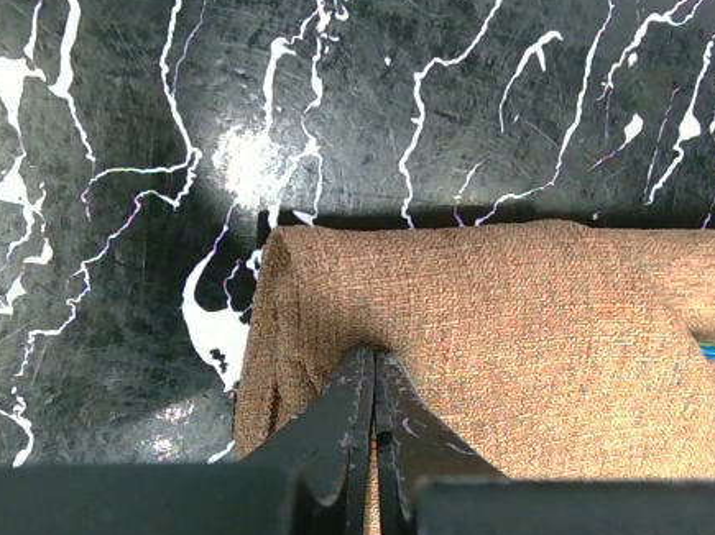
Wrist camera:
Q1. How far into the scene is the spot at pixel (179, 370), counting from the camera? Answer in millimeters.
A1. 147

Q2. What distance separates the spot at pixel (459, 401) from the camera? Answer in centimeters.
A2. 15.0

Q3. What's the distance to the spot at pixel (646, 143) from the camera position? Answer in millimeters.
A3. 177

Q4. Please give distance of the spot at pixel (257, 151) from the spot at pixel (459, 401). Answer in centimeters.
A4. 7.3

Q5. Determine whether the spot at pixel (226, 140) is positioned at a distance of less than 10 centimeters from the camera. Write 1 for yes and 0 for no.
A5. 0

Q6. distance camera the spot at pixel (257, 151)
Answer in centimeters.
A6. 14.0

